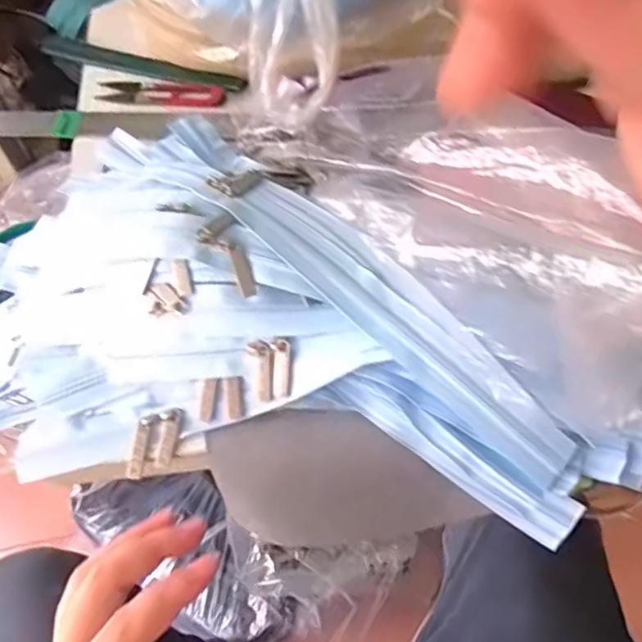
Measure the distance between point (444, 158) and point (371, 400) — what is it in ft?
0.580

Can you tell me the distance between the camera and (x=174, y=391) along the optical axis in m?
0.392

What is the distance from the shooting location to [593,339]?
323mm

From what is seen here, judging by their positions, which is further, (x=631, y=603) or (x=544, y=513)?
(x=631, y=603)

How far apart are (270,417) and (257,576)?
493mm

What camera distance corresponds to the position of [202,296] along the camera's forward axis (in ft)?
1.262

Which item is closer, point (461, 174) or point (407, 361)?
point (407, 361)

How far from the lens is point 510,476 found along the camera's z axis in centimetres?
35.9

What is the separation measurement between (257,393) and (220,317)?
0.055m

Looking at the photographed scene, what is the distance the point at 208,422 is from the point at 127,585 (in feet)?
0.389

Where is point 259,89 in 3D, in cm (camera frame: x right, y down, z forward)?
(-4.2, -15.6, 40.6)

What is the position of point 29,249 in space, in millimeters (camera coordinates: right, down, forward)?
(-211, -52, 434)

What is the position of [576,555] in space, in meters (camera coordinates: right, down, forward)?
(0.221, 0.203, 0.520)

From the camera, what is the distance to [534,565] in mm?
514

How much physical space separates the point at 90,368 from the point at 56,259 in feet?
0.291

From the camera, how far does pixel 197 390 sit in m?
0.392

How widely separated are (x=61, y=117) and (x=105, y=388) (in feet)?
0.897

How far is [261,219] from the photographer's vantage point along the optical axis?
0.394m

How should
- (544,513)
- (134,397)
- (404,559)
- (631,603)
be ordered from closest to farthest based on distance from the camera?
(544,513)
(134,397)
(404,559)
(631,603)

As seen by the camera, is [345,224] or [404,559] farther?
[404,559]

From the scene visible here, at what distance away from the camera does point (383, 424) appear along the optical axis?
383mm

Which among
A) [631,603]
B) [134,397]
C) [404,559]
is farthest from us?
[631,603]

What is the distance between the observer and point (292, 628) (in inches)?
35.21
